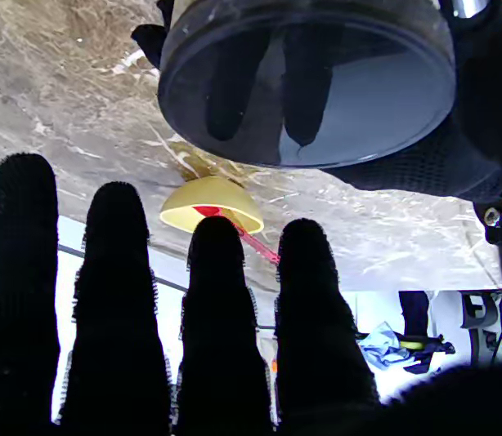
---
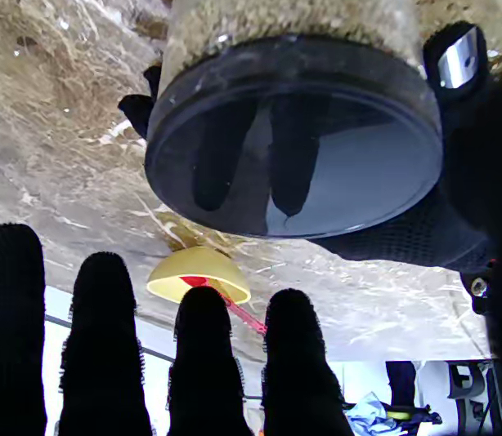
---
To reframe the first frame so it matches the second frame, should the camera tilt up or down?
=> up
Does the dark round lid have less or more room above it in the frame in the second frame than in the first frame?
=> more
